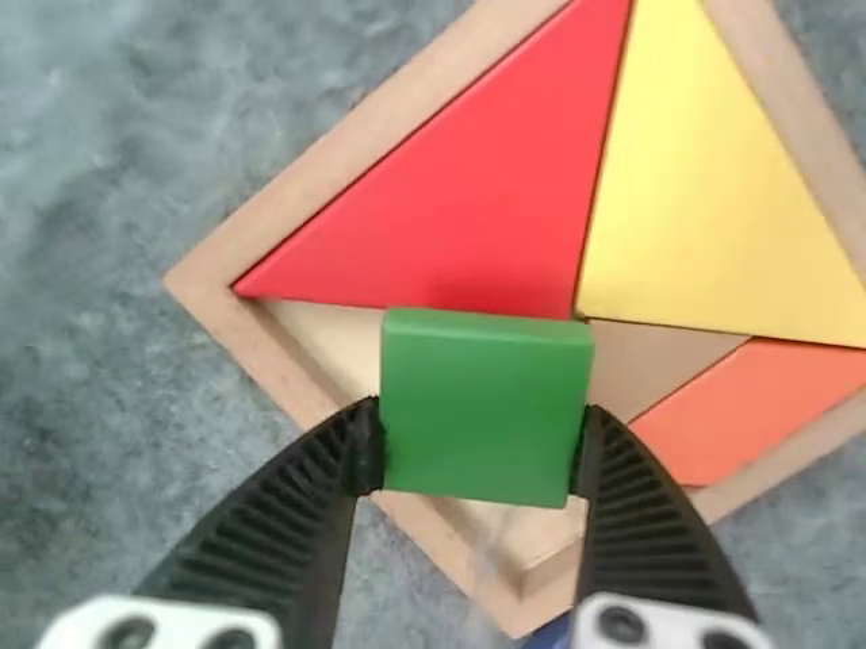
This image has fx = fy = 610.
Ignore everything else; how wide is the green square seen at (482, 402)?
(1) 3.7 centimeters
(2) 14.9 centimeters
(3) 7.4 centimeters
1

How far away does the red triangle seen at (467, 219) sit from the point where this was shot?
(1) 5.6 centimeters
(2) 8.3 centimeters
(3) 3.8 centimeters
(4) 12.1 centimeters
4

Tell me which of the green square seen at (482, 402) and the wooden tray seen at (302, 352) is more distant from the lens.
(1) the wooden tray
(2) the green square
1

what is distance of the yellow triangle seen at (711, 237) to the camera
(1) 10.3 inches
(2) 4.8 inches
2

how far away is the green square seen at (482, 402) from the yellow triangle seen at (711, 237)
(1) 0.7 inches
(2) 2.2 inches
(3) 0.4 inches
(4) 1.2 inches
2

